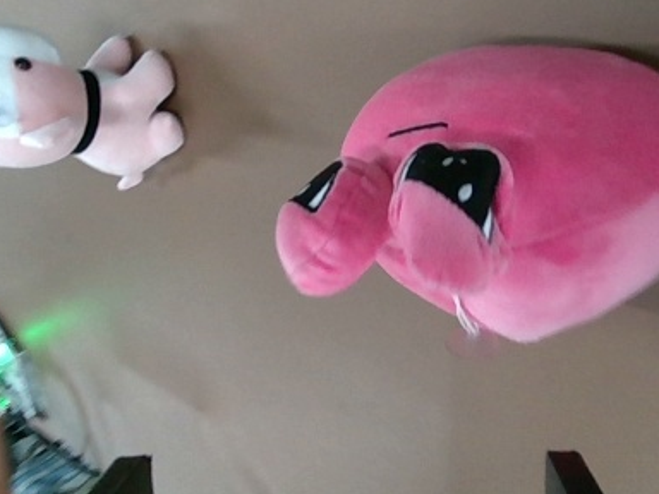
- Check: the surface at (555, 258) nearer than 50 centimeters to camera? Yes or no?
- Yes.
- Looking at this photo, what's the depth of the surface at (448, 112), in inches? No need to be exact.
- Around 11 inches.
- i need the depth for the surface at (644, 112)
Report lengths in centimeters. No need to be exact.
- Around 27 centimeters.
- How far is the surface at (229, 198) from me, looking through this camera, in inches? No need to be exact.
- Around 24 inches.
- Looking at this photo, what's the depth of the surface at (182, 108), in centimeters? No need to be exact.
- Around 61 centimeters.
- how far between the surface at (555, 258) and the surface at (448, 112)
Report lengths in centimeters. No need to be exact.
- Around 7 centimeters.
